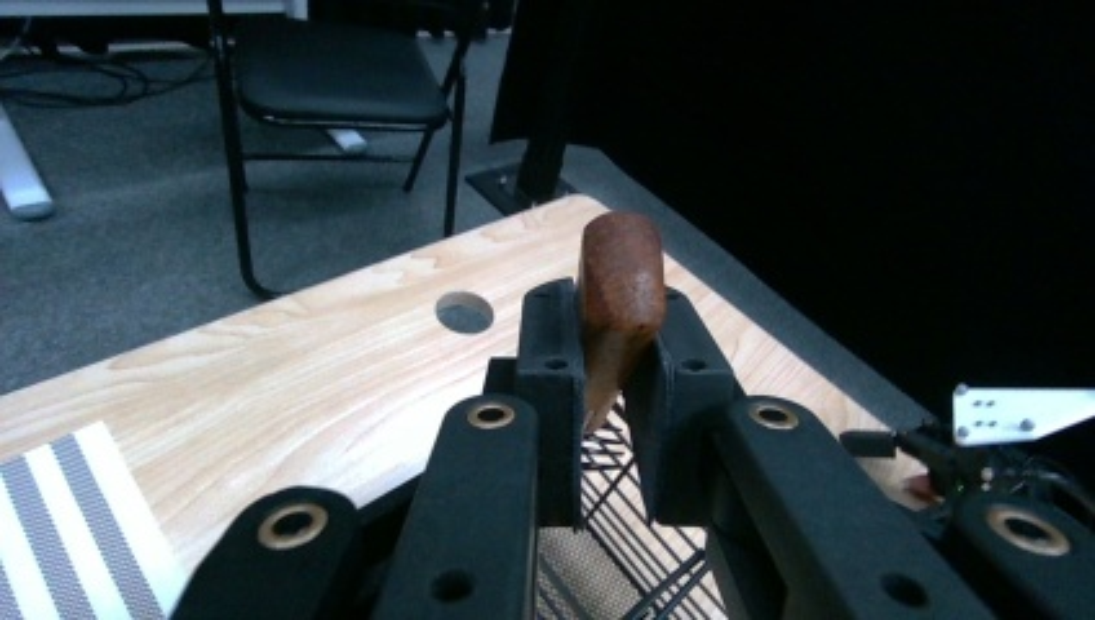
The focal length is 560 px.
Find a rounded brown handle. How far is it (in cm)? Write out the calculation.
Pixel: (621, 290)
Edge pixels: (582, 320), (662, 320)
Size in pixels = 662 - 582 = 80 px
Actual size: about 1.2 cm
Depth = focal length * actual size / size in pixels = 560 * 1.2 / 80 = 8.4 cm
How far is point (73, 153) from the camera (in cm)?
133.0
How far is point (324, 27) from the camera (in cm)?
117.0
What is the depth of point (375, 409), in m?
0.389
